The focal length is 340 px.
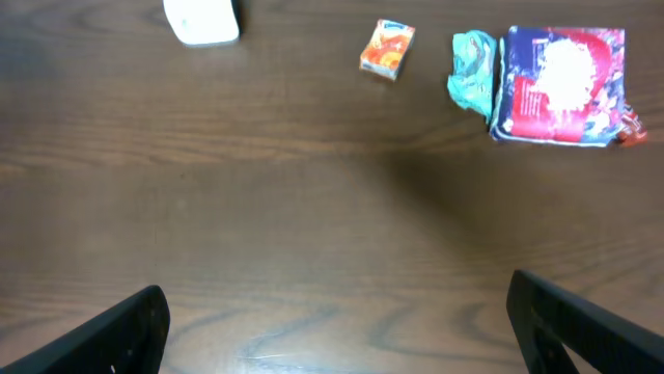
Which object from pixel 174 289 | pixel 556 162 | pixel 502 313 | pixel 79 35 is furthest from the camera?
pixel 79 35

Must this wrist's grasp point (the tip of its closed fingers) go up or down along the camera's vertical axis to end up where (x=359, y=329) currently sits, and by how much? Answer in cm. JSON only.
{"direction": "down", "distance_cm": 12.1}

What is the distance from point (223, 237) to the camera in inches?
15.85

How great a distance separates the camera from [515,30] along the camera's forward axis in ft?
1.31

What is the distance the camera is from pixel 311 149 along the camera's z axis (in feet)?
1.42

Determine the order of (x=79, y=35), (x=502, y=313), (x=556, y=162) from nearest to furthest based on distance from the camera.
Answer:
(x=502, y=313)
(x=556, y=162)
(x=79, y=35)

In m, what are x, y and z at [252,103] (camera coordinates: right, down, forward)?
(-0.103, -0.112, 0.457)

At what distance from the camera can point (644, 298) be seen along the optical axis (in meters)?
0.36

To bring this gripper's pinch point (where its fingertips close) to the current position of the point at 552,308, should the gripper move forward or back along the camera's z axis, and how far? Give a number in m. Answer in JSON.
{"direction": "back", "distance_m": 0.019}

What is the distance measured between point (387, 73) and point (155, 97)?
0.32 m

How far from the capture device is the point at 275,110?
452 millimetres

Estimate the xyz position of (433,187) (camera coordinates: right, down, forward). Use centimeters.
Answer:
(12.7, 0.2, 40.9)

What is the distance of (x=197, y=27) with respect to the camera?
0.46 m

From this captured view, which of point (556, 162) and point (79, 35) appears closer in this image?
point (556, 162)

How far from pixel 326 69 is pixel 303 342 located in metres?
0.35

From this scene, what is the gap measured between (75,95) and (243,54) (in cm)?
24.6

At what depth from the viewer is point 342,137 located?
435mm

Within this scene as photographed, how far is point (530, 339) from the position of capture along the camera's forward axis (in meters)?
0.09

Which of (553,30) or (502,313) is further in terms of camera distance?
(553,30)

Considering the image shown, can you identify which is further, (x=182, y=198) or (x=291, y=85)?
(x=291, y=85)

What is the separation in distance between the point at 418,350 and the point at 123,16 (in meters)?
0.62

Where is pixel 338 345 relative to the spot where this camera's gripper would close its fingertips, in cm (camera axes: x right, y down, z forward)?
(1.1, 13.7, 26.6)

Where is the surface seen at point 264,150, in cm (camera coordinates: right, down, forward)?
(-8.3, -4.6, 43.5)

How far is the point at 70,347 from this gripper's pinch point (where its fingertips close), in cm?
5.8

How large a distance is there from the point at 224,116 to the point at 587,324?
17.64 inches

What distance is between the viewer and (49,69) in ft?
1.61

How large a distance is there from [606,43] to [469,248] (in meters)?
0.28
